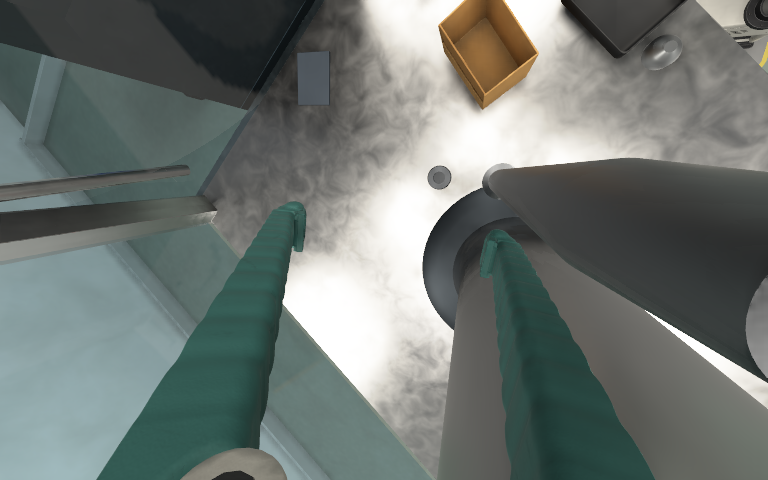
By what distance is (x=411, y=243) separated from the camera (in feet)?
2.359

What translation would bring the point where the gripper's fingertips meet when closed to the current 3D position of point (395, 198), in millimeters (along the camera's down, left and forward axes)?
(-102, -19, 401)

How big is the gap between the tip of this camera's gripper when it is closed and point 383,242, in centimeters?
44.0

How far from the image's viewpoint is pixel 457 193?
0.656m

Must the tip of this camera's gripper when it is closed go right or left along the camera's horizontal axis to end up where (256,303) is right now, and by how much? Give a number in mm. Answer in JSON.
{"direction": "left", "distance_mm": 58}

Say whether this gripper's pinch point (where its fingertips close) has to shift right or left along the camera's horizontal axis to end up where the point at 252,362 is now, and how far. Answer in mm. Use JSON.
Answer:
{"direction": "left", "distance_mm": 47}

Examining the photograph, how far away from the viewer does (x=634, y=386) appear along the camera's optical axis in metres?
0.155

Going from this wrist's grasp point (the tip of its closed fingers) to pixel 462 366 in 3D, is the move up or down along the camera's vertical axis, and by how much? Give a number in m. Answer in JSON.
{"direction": "down", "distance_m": 0.126}

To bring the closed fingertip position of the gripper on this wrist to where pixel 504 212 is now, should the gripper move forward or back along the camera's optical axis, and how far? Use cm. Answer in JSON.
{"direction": "forward", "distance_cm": 31.3}

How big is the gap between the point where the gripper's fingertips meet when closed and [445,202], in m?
0.401

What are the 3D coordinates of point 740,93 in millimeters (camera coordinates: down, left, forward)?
(-255, -619, 477)

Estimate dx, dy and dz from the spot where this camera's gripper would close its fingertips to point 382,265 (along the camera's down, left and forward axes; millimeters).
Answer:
(75, 15, 456)

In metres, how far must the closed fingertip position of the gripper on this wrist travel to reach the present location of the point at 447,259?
0.408

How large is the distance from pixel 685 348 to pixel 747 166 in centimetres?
56.2

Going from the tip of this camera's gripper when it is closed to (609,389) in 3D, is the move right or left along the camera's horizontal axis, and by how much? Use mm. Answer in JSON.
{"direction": "right", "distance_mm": 117}

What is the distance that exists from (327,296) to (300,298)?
3.91 inches

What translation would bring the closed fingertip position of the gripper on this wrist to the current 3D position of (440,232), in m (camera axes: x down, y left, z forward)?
(-0.014, -0.129, 0.376)

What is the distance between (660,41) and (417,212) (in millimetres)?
527

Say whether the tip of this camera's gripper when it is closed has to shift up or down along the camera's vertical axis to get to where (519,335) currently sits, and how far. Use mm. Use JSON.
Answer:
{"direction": "down", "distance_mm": 42}

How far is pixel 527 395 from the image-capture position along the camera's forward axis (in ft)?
0.267
